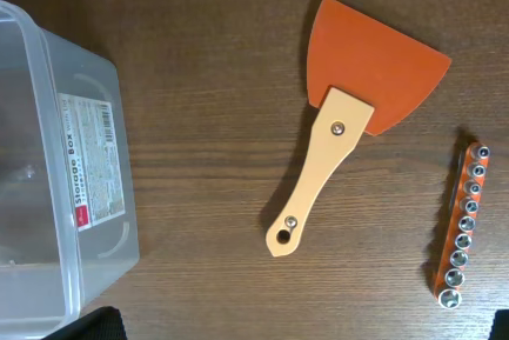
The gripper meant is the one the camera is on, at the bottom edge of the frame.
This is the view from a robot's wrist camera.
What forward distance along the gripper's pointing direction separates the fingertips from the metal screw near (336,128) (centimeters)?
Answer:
19.6cm
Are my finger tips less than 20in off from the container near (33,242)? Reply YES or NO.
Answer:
YES
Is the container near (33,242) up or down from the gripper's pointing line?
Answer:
down
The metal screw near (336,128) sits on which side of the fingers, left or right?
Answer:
right
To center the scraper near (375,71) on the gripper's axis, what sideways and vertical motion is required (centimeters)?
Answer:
4.9cm right; 3.4cm up
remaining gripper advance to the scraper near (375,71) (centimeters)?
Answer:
20.5cm
